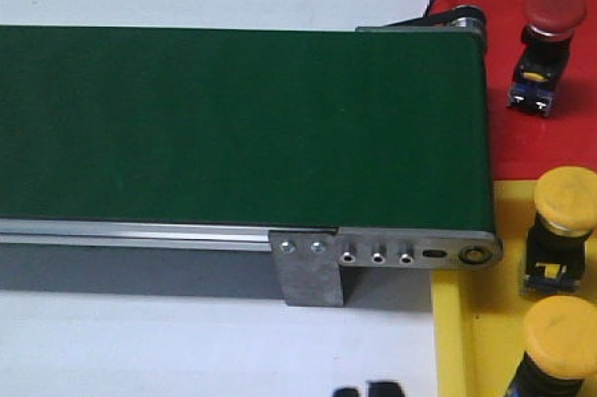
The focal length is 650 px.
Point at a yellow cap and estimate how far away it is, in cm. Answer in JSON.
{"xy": [571, 340], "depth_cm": 27.1}
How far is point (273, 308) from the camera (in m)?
0.375
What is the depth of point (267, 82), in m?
0.376
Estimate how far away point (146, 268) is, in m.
0.392
